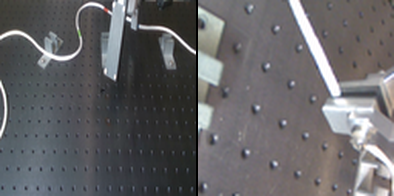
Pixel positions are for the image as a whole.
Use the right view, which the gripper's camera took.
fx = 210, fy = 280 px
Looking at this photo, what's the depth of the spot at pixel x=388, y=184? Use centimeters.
~27.3 cm
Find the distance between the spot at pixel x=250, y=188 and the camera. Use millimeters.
~145 mm
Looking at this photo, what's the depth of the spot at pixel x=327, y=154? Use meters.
~0.195 m
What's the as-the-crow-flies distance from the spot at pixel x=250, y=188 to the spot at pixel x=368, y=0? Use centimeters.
~21.6 cm
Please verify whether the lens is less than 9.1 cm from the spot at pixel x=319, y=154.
no
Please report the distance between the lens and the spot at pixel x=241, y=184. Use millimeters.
~141 mm
